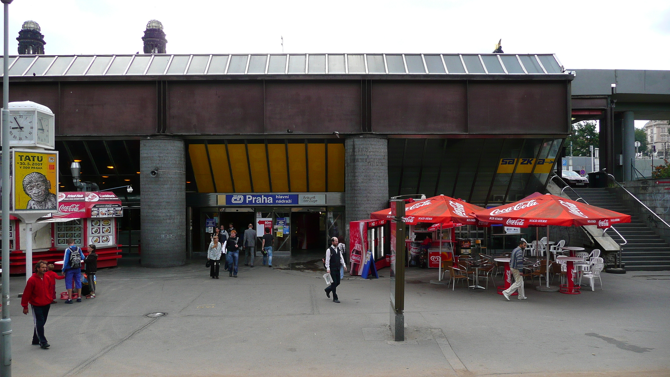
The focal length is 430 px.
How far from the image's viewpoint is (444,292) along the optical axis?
40.2 ft

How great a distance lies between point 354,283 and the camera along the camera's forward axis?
45.4ft

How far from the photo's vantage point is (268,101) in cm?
1778

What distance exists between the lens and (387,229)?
58.5 feet

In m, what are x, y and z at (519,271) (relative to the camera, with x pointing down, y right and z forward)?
(2.11, 4.70, 10.95)

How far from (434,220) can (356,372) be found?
6.58m

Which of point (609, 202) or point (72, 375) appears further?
point (609, 202)

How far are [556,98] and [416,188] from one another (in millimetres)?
6975

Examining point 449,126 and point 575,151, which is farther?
point 575,151

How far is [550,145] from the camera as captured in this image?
18656 millimetres

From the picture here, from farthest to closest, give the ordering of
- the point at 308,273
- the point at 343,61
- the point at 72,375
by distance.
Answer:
the point at 343,61 → the point at 308,273 → the point at 72,375

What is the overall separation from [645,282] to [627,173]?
53.4ft

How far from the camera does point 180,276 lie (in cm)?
1528

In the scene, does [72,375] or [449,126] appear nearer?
[72,375]

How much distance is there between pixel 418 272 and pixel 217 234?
295 inches

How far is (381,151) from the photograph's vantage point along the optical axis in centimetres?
1764

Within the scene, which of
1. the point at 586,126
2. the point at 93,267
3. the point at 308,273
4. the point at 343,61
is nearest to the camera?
the point at 93,267

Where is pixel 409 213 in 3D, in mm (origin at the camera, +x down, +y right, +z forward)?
(746, 2263, 13094)

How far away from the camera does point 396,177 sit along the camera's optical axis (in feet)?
65.7

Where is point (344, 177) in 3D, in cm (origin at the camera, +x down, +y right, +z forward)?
(-48, 44, 1936)

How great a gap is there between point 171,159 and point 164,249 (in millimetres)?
3589

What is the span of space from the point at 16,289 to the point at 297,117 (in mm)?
11127

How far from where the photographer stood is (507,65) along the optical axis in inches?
749
